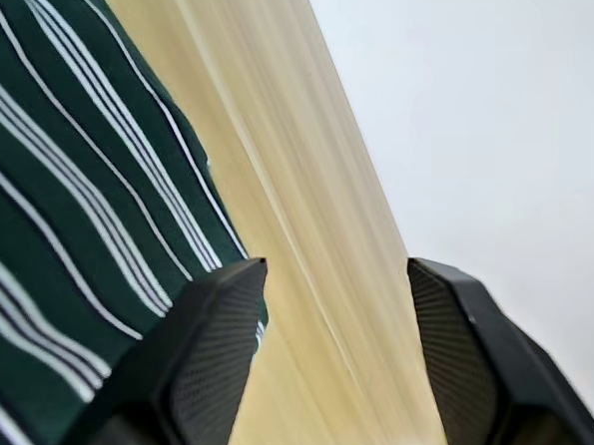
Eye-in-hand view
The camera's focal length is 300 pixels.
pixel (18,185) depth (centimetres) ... 10
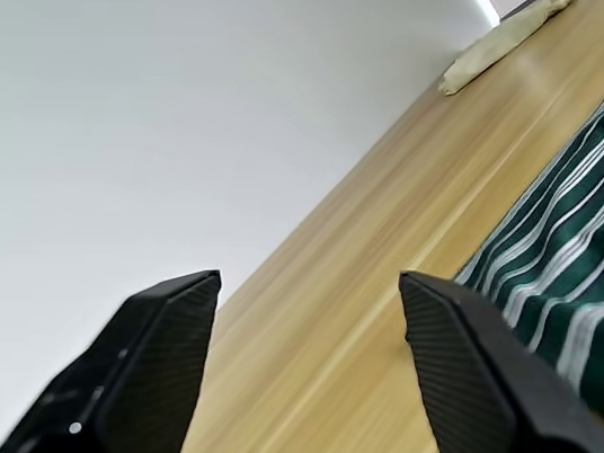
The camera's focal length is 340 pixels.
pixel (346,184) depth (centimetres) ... 78
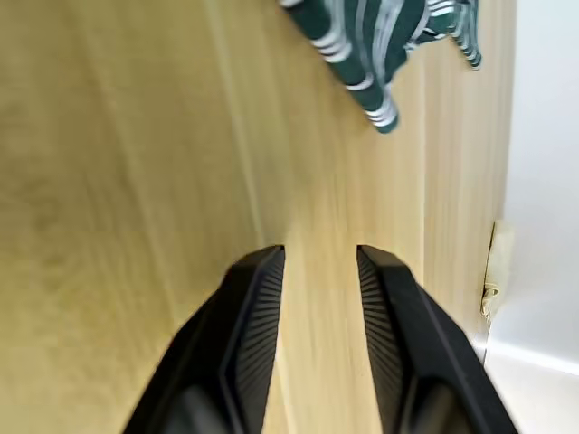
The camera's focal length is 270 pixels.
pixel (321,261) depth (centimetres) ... 13
